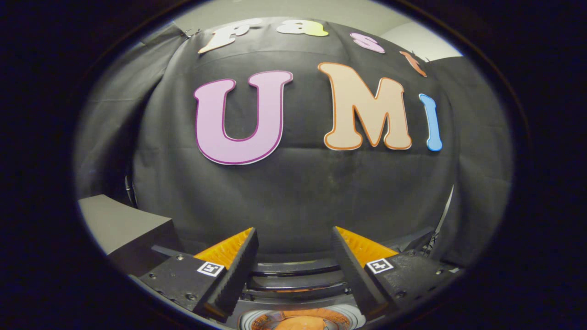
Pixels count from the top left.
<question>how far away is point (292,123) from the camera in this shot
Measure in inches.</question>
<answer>Depth: 12.0 in.</answer>
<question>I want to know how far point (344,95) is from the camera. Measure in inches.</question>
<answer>Depth: 12.1 in.</answer>
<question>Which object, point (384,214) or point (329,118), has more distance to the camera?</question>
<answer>Point (384,214) lies farther out.</answer>
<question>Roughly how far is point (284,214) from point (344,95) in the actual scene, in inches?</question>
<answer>My estimate is 14.1 in.</answer>
